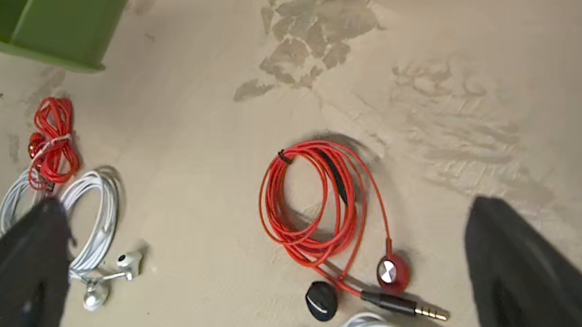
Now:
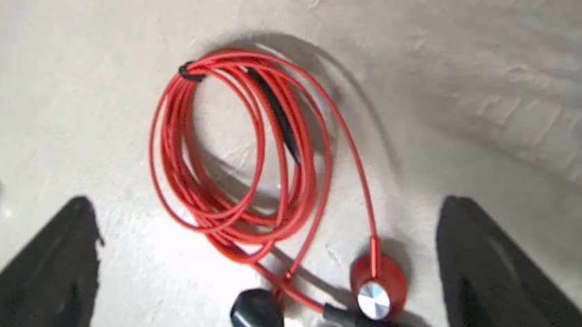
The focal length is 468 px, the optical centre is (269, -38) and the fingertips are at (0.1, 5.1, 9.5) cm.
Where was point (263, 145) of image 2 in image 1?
[326, 196]
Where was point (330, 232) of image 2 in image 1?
[365, 249]
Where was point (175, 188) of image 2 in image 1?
[272, 224]
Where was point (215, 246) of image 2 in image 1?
[294, 259]
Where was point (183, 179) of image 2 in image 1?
[277, 220]
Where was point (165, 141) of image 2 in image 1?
[267, 197]
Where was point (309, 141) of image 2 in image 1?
[353, 193]
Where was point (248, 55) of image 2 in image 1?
[318, 143]
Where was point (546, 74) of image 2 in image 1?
[478, 146]
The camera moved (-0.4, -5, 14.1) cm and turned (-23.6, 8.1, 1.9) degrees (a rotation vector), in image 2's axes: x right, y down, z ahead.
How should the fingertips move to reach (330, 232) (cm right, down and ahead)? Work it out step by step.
In image 1: (365, 249)
Lens distortion: small
Without the rotation = (365, 249) rotated by (23.6, -8.1, -1.9) degrees = (293, 23)
Disparity in y = 23 − 232 = -209 px
Pixels from centre = 23 − (-38) = 61 px
Depth = (focal length × move down − pixels from centre × move ahead) ÷ disparity = (468 × (-5) − 61 × 14.1) ÷ (-209) = (-2340 − 860.1) ÷ (-209) = -3200.1 ÷ (-209) = 15.3 cm
Right of the camera ≈ 2.0 cm
Down from the camera ≈ 8.3 cm
From the fingertips = (right, down, depth) − fingertips = (2.0, 8.3, 15.3) − (0.1, 5.1, 9.5) = (1.9, 3.2, 5.8) cm
Would the fingertips close on that exact spot? no
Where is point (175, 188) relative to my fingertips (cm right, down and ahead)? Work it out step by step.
In image 1: (272, 224)
Lens distortion: small
Without the rotation = (272, 224) rotated by (23.6, -8.1, -1.9) degrees = (213, 10)
Disparity in y = 10 − 188 = -178 px
Pixels from centre = 10 − (-38) = 48 px
Depth = (focal length × move down − pixels from centre × move ahead) ÷ disparity = (468 × (-5) − 48 × 14.1) ÷ (-178) = (-2340 − 676.8) ÷ (-178) = -3016.8 ÷ (-178) = 16.9 cm
Right of the camera ≈ -3.4 cm
Down from the camera ≈ 7.7 cm
From the fingertips = (right, down, depth) − fingertips = (-3.4, 7.7, 16.9) − (0.1, 5.1, 9.5) = (-3.5, 2.6, 7.4) cm
Would the fingertips close on that exact spot? no
